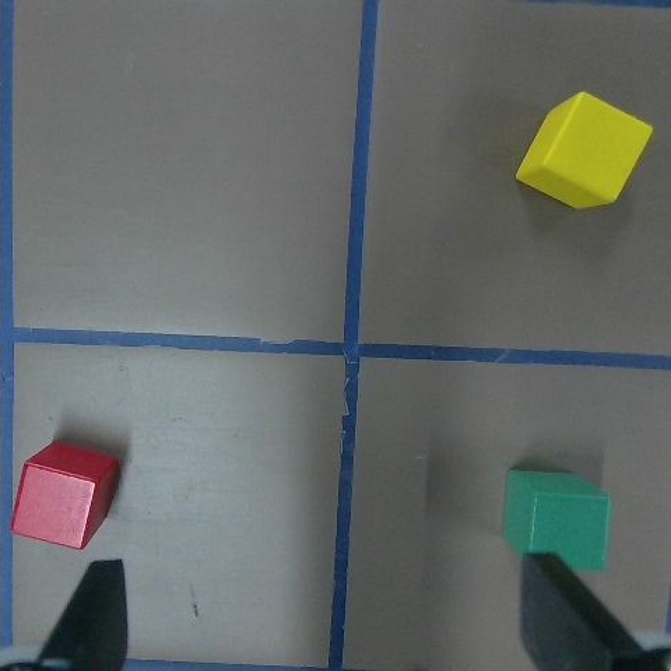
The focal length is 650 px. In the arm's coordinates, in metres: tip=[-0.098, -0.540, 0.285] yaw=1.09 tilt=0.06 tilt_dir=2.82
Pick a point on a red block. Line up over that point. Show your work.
Red block: at (66, 485)
Spot straight below the gripper: (293, 398)
Offset right in the image ≈ -0.145 m
Offset up in the image ≈ -0.047 m
Image right, in the arm's axes = (cos(yaw), sin(yaw)) = (cos(1.09), sin(1.09)) = (0.462, 0.887)
Image up, in the arm's axes = (-sin(yaw), cos(yaw)) = (-0.887, 0.462)
Move = offset right * image right + offset up * image up = -0.145 * (0.462, 0.887) + (-0.047) * (-0.887, 0.462) = (-0.025, -0.150) m
Target = tip + move = (-0.098, -0.540) + (-0.025, -0.150) = (-0.123, -0.690) m
Distance to move = sqrt((-0.025)^2 + (-0.150)^2) = 0.152 m
Already lined up (within 0.02 m)? 0.152 >= 0.02, so no
